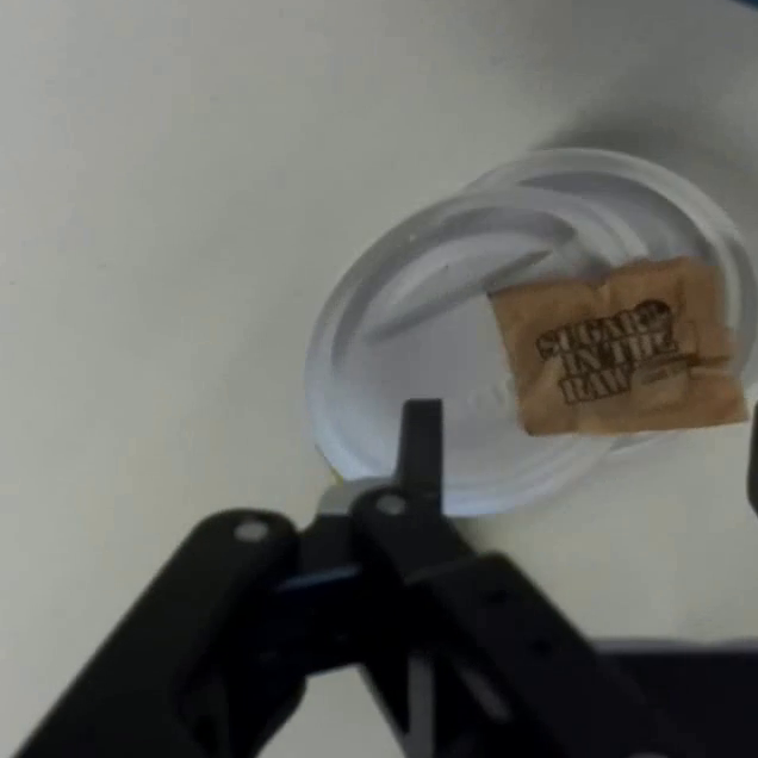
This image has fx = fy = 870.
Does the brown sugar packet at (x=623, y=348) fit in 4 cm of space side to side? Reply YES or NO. NO
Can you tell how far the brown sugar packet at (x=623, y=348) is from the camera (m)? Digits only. 0.223
